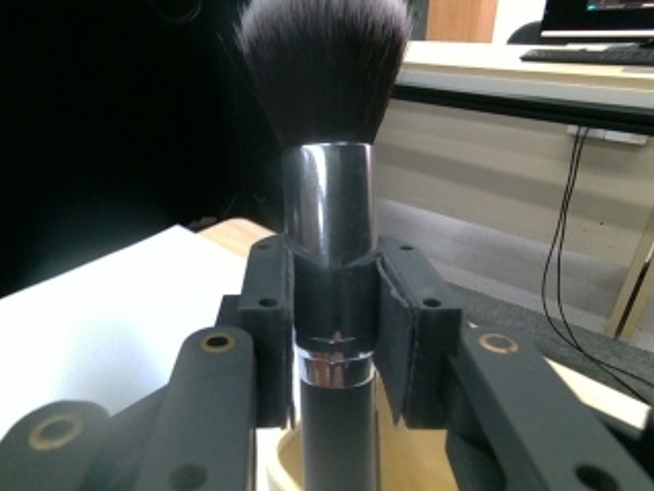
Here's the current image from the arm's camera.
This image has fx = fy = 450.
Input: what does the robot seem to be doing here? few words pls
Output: gripping a makeup brush
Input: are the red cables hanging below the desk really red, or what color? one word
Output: black
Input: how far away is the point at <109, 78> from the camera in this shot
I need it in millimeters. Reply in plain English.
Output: The depth is 905 mm.
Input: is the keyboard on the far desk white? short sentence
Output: No, the keyboard is black.
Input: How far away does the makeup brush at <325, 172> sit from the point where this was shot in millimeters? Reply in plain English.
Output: 91 mm.
